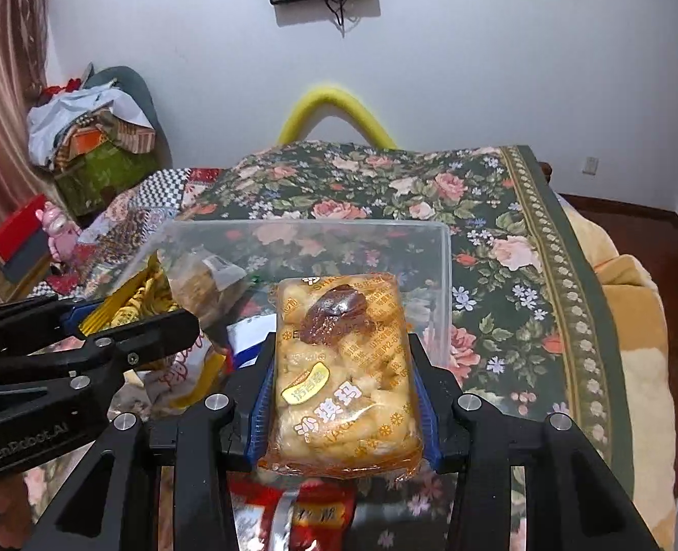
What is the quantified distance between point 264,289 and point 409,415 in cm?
22.9

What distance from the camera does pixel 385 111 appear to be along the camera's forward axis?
3.889 feet

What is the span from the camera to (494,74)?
3.167 ft

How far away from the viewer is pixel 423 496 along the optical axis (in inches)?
5.93

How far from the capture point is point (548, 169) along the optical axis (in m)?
0.618

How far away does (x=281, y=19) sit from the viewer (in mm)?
943

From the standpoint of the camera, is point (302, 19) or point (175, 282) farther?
point (302, 19)

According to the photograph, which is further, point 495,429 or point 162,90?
point 162,90

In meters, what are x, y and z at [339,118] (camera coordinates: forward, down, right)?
(1.231, -0.668, 0.000)

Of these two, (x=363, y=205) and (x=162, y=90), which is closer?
(x=363, y=205)

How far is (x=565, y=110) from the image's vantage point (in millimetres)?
976

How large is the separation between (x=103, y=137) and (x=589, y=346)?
1.708 metres

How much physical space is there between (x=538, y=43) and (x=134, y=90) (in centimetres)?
182.7

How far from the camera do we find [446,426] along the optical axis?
0.225 ft

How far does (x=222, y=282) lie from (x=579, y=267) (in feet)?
1.110

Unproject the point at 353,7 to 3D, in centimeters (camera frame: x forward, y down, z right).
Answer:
(88.1, -102.1, 5.4)

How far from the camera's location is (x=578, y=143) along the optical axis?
1.059 m

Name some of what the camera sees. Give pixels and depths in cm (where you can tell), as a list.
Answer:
- red snack packet [314, 525]: 12.9 cm
- clear-wrapped sachima cake [344, 367]
- dark floral cloth [502, 214]: 34.8 cm
